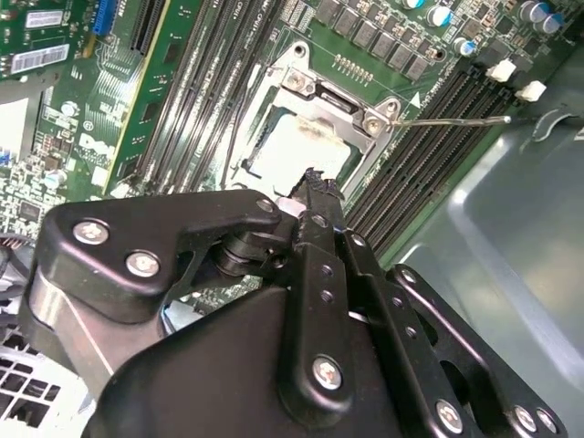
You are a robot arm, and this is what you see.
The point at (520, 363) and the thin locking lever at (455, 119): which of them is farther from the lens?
The farther one is the thin locking lever at (455, 119).
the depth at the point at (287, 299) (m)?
I'd estimate 0.084 meters.
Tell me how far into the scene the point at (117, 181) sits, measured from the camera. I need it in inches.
The point at (117, 181) sits about 7.2 inches away.
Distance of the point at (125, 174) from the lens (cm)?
Approximately 18.7 centimeters.
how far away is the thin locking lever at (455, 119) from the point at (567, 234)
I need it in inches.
Approximately 3.0 inches.
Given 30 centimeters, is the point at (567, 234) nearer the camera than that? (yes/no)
yes
